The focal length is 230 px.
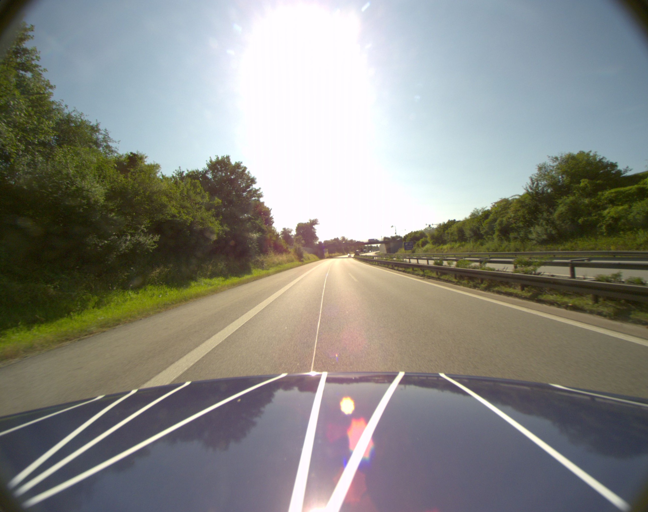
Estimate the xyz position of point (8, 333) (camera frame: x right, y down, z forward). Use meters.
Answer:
(-7.93, 1.86, 5.70)

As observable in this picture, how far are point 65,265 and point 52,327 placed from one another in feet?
15.7

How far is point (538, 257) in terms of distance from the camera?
2366cm

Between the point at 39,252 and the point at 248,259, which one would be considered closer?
the point at 39,252

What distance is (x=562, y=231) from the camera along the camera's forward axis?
23072 mm

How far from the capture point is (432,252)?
52087 mm

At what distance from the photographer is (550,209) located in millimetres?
25254

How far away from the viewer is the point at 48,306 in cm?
716

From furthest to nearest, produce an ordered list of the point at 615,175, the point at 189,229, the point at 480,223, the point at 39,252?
the point at 480,223 → the point at 615,175 → the point at 189,229 → the point at 39,252

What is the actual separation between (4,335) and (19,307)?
4.69 ft

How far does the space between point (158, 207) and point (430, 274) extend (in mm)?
16177

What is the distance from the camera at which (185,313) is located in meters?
6.94

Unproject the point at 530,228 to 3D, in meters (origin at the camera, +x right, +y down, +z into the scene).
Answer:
(24.66, -3.62, 27.36)

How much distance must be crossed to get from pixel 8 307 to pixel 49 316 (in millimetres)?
975

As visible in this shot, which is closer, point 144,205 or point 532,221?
point 144,205

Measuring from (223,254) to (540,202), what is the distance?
36.9 metres

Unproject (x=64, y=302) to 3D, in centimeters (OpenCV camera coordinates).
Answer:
(-861, 144, 751)

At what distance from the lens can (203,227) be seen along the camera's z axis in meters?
16.7

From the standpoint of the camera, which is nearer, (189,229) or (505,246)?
(189,229)

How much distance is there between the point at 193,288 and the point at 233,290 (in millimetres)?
3525

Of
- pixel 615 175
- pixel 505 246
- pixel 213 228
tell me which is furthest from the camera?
pixel 505 246

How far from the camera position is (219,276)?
18041 mm

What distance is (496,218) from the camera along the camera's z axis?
33581 mm
